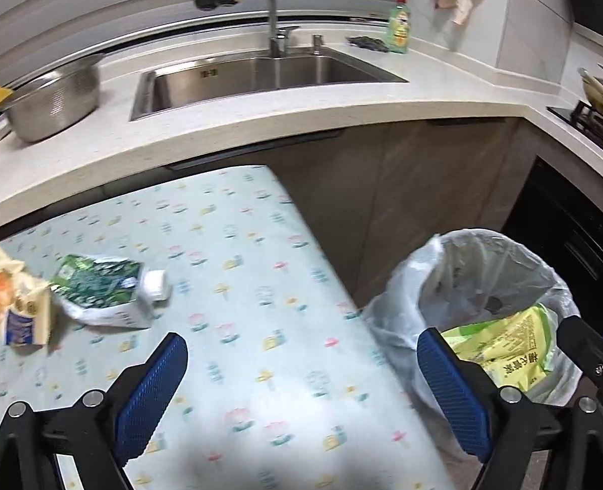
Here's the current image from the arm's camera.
What's the difference between how far the point at (254, 191) is and how far the point at (281, 232) is from the camera?
[A] 7 mm [B] 55 mm [C] 28 mm [D] 14 mm
=> B
From the camera's point of view, which is nearer: the point at (519, 67) or the point at (74, 280)?
[A] the point at (74, 280) [B] the point at (519, 67)
=> A
Work out how far the point at (74, 280) is from the point at (519, 67).
[A] 1230 mm [B] 2418 mm [C] 626 mm [D] 4754 mm
=> A
Which is further into the scene, the point at (280, 380) or the point at (270, 216)?
[A] the point at (280, 380) [B] the point at (270, 216)
=> B
how far away is the point at (279, 283) from the camera in this shot
[A] 642 mm [B] 297 mm [C] 1386 mm [D] 138 mm
=> B
Next, the distance between the point at (281, 232) and the point at (254, 191).
[A] 493 mm [B] 157 mm [C] 88 mm [D] 278 mm
=> C
